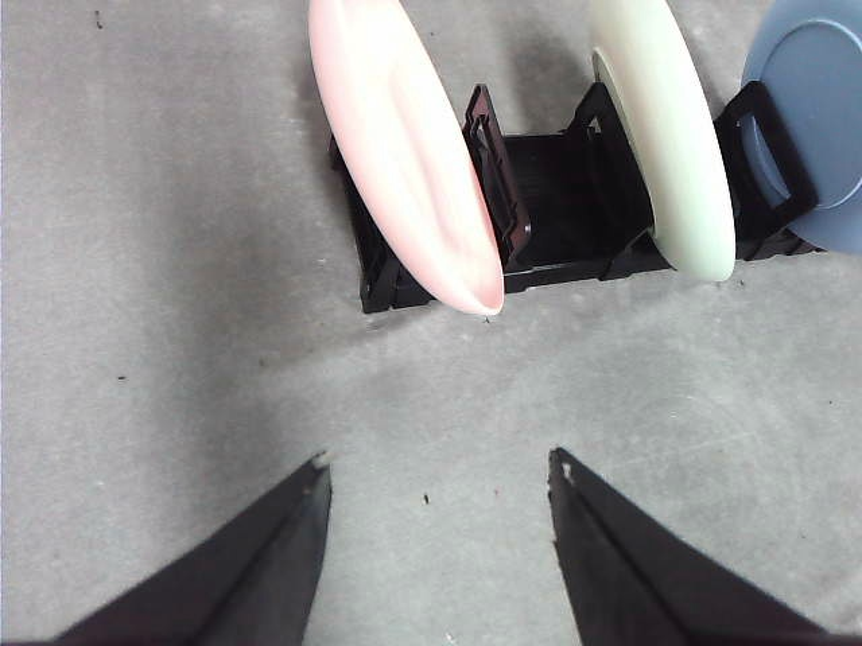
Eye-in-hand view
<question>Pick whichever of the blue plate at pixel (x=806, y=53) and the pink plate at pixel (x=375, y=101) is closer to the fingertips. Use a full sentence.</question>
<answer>Checking the blue plate at pixel (x=806, y=53) against the pink plate at pixel (x=375, y=101), the one nearer my gripper is the pink plate.</answer>
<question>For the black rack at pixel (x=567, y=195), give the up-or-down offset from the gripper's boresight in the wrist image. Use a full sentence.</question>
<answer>In the tool frame, the up-or-down offset from the tool line to the black rack at pixel (x=567, y=195) is 0.003 m up.</answer>
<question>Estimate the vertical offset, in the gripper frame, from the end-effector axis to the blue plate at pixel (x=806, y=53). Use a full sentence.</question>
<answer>The TCP, moving up or down in the gripper's frame to center on the blue plate at pixel (x=806, y=53), needs to go 0.097 m up.</answer>
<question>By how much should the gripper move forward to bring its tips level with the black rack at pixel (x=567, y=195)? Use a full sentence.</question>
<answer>Looking down the gripper's axis, the fingertips are behind the black rack at pixel (x=567, y=195) by 0.343 m.</answer>
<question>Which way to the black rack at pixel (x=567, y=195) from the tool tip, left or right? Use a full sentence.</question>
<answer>With the gripper as reference, the black rack at pixel (x=567, y=195) sits to the right.</answer>
